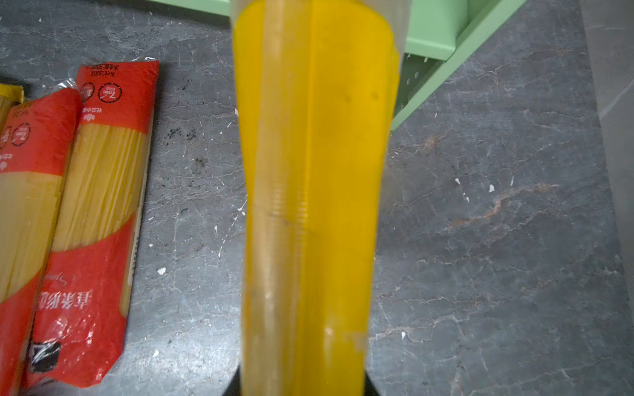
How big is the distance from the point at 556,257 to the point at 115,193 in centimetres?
50.5

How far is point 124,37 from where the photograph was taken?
0.858 feet

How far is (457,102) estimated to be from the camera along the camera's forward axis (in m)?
0.30

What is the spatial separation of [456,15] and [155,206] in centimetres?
30.6

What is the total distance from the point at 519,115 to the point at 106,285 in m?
0.52

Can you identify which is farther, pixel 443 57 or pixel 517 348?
pixel 517 348

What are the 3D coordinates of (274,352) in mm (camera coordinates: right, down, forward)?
(-7, 33, 52)

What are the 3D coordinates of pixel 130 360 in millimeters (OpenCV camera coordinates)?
(-165, 143, 210)

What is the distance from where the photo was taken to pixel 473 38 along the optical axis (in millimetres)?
147

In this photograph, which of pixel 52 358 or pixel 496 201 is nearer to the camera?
pixel 52 358

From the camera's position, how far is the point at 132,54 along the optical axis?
0.850 ft

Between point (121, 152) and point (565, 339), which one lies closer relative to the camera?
point (121, 152)

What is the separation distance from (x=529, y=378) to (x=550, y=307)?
3.19 inches

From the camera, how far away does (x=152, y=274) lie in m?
0.22

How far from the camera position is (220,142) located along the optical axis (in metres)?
0.25

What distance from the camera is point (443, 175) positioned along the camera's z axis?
28.2 cm

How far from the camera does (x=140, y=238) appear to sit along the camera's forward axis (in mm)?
228
